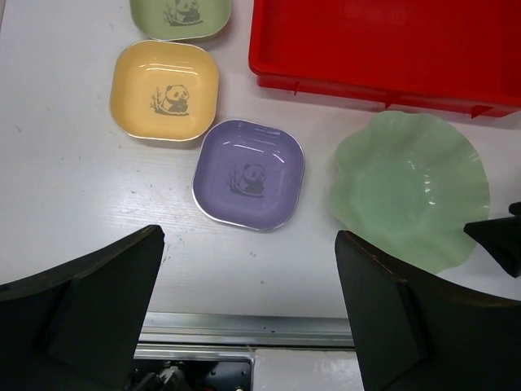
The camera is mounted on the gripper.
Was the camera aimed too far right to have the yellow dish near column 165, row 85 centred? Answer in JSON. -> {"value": "yes"}
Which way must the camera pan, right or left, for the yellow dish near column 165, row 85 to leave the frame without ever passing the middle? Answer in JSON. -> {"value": "right"}
